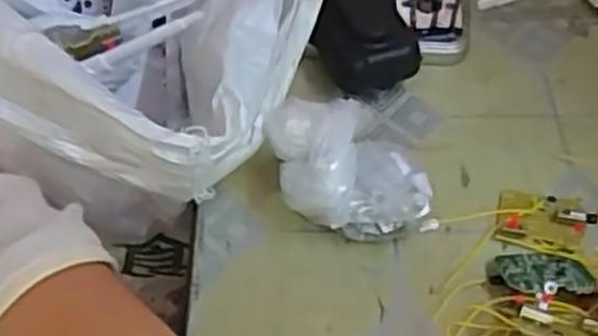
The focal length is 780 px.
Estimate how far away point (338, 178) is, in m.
0.36
